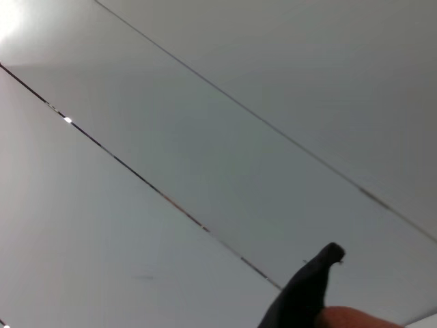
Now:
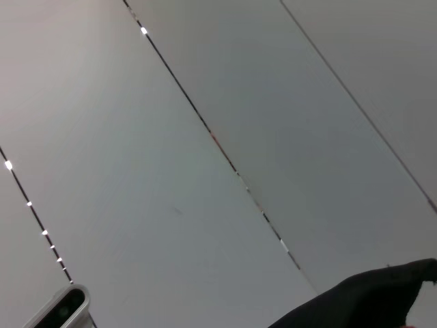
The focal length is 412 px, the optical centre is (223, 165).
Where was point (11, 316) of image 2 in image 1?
out of view
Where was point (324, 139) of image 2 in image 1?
[258, 166]
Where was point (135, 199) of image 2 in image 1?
[105, 282]
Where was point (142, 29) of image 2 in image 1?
[66, 118]
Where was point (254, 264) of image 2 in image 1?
[239, 304]
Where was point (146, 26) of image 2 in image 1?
[69, 115]
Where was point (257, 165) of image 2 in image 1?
[210, 210]
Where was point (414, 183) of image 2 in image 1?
[343, 180]
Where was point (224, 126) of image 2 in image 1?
[169, 183]
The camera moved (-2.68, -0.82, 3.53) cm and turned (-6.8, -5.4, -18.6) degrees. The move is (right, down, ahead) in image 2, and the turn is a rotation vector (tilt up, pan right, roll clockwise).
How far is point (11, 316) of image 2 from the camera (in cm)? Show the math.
Match in image 1: out of view, so can't triangulate
Depth by eye ~ 73.4 cm
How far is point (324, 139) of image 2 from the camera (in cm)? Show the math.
Match in image 1: (258, 166)
Lens distortion: small
Corrected for the turn = (258, 166) rotated by (6.8, 5.4, 18.6) degrees = (303, 135)
Parallax in x = 303 - 324 = -21 px
Pixels from centre = 303 - 223 = 80 px
Depth = (focal length * move right - pixels from centre * move ahead) / parallax = (412 * (-2.68) - 80 * 3.53) / (-21) = (-1104.16 - 282.4) / (-21) = -1386.56 / (-21) = 66.0 cm
